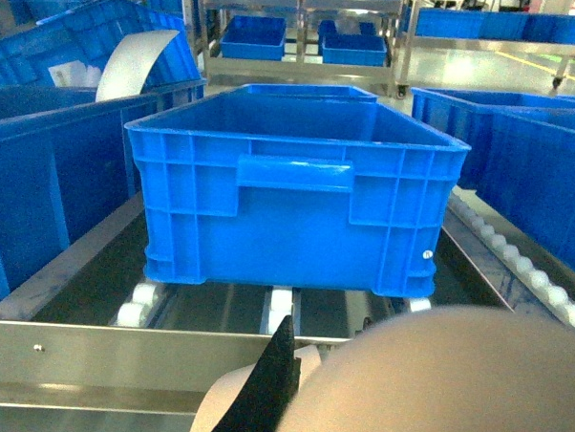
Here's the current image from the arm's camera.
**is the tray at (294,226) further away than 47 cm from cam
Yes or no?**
no

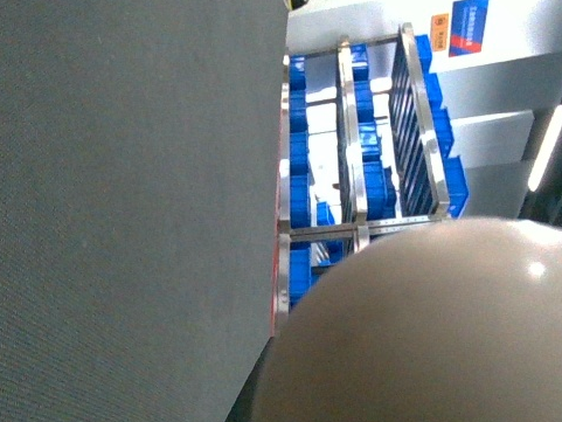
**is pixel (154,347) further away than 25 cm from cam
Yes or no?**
yes

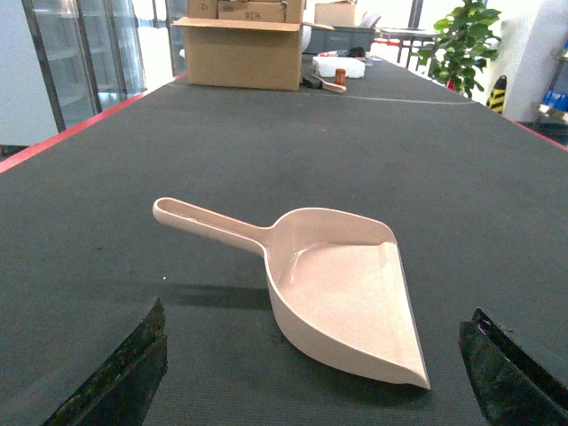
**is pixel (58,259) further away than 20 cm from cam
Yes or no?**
yes

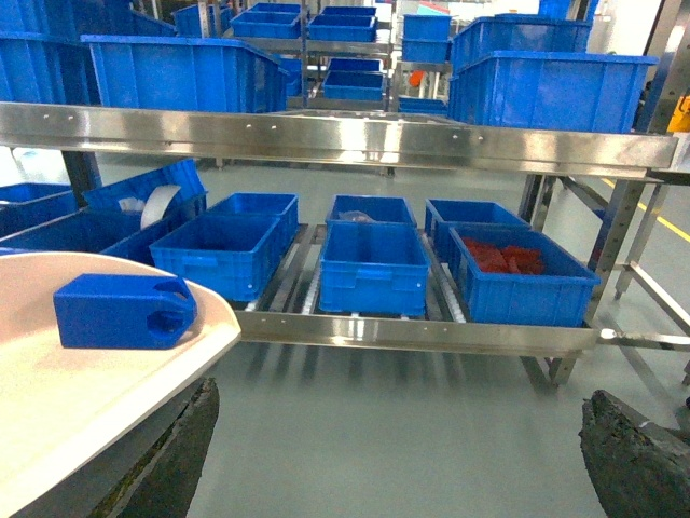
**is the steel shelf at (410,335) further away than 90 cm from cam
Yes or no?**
yes

